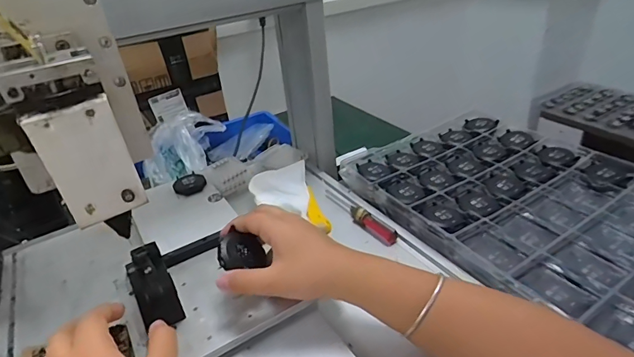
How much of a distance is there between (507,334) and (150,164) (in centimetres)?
71.7

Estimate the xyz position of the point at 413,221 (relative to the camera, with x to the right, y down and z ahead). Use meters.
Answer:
(0.121, 0.053, 0.510)

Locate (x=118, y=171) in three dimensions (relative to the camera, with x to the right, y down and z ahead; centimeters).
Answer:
(-15.2, -0.5, 31.2)

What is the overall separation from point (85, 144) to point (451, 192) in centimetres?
43.3

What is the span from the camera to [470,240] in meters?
0.492

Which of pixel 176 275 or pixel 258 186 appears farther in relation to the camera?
pixel 258 186

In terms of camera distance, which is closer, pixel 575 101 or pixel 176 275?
pixel 176 275

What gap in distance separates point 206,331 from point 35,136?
20.9cm

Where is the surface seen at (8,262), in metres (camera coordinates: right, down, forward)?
(-0.409, 0.112, 0.540)

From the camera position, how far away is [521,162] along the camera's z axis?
1.888 feet

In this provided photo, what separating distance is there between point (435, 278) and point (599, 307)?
0.170 meters

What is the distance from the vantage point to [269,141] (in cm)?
101.1

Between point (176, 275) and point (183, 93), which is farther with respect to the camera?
point (183, 93)

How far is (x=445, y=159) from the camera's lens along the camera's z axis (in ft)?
2.055

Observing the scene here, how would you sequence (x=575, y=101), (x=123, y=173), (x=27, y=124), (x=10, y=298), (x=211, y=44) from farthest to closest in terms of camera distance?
(x=575, y=101), (x=211, y=44), (x=10, y=298), (x=123, y=173), (x=27, y=124)

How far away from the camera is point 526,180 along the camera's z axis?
53.2 centimetres

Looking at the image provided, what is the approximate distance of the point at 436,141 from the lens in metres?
0.661

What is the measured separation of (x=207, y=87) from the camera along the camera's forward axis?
94.1cm

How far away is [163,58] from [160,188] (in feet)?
1.309

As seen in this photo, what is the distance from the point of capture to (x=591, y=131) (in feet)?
3.453

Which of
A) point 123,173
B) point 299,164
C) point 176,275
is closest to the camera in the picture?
point 123,173

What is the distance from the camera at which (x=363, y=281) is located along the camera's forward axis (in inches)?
13.43

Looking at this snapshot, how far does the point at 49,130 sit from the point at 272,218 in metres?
0.185
